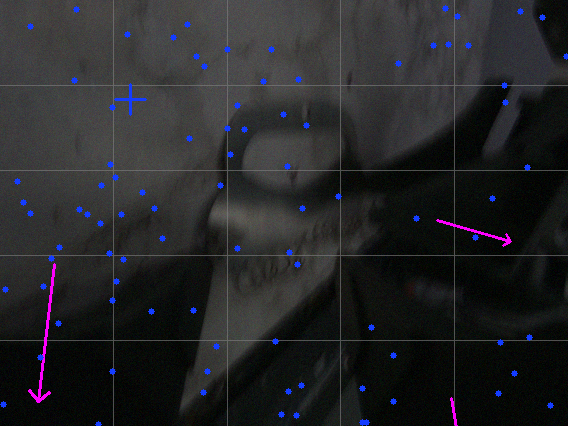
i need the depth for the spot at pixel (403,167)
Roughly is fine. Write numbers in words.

twenty-six centimetres

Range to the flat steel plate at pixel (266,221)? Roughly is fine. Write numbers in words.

nineteen centimetres

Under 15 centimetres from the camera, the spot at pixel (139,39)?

yes

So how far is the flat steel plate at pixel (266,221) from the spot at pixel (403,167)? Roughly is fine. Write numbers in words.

thirteen centimetres

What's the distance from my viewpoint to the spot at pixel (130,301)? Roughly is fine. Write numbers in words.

nine centimetres

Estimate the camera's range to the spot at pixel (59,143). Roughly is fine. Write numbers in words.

ten centimetres

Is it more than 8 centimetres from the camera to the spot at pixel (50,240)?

yes

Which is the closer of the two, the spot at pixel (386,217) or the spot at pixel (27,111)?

the spot at pixel (27,111)

